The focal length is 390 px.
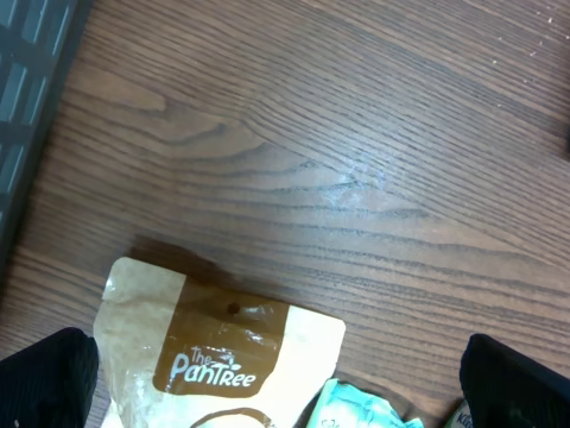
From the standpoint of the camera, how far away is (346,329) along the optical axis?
26.6 cm

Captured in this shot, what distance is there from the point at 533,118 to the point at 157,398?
0.979ft

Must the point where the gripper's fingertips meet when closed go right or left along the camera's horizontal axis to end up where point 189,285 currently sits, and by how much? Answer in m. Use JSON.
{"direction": "left", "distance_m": 0.055}

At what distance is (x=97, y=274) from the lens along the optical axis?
0.812ft

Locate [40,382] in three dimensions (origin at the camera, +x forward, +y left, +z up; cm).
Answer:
(7.6, 5.0, -3.4)

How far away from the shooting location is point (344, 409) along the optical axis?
251mm

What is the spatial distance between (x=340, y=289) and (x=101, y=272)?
158 mm

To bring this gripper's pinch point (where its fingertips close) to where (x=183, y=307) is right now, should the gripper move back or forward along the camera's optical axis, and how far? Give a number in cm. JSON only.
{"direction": "forward", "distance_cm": 13.3}

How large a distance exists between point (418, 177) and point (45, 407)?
0.779 ft

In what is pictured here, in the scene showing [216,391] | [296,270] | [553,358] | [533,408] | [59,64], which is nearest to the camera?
[533,408]

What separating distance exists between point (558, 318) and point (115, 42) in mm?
354

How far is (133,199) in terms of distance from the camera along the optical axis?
0.803 ft

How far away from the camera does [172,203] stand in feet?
0.811

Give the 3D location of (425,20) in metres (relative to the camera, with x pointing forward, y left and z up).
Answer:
(0.250, -0.091, 0.125)

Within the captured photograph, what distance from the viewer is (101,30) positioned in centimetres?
23.3

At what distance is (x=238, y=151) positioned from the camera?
24.8cm

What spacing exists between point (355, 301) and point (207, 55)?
0.188 m

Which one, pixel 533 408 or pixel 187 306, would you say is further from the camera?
pixel 187 306

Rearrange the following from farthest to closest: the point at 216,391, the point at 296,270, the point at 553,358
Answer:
1. the point at 553,358
2. the point at 296,270
3. the point at 216,391

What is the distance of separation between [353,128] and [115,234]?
0.553 ft

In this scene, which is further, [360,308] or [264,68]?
[360,308]

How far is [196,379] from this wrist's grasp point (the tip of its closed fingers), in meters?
0.150

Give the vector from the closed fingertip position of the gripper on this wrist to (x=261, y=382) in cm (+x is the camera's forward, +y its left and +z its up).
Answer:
(14.5, 1.1, -7.1)

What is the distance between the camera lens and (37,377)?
0.075m

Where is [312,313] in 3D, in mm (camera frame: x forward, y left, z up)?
(256, -18, -66)

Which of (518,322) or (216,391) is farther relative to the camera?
(518,322)

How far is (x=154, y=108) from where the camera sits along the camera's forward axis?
0.241 meters
